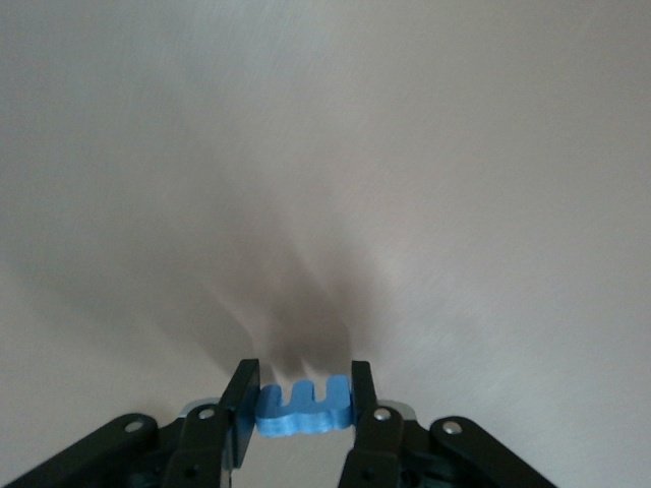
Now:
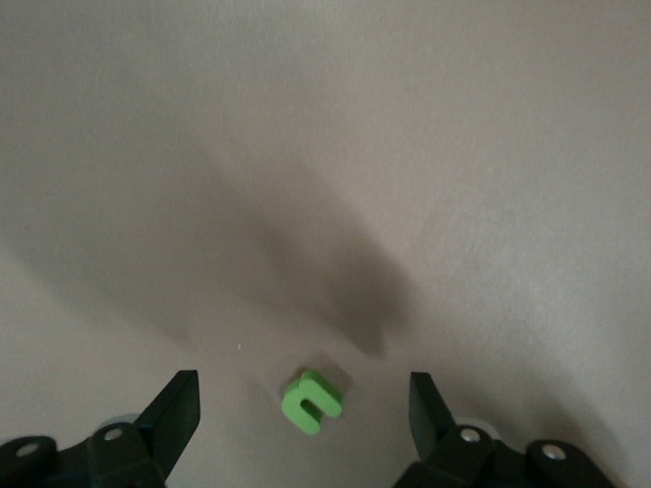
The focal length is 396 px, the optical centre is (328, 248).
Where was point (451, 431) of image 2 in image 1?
on the gripper
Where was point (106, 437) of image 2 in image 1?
on the gripper
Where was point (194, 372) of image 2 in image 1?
on the gripper
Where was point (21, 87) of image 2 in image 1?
out of view
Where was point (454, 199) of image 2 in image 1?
[301, 449]
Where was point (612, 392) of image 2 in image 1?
out of view
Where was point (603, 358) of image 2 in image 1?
out of view
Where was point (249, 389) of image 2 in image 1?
out of view
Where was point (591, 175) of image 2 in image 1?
hidden
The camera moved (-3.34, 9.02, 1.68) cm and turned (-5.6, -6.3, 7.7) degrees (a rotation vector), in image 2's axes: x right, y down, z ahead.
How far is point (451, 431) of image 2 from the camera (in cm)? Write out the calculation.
Match in image 1: it moves with the camera, so can't triangulate
Depth by eye ≈ 11.0 cm
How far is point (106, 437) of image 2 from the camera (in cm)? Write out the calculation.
Match in image 1: it moves with the camera, so can't triangulate
Depth by eye ≈ 10.5 cm
